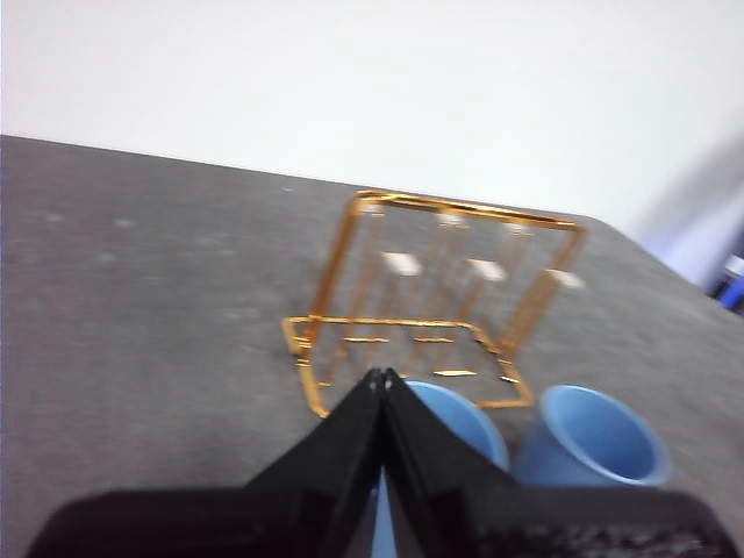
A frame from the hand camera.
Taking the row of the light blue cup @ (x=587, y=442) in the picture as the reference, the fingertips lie above it.
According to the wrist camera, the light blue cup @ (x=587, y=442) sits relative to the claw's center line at 17.9 cm down.
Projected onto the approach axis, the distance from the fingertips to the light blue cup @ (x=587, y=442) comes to 21.1 cm.
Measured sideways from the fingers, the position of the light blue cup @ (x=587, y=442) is 15.4 cm right.
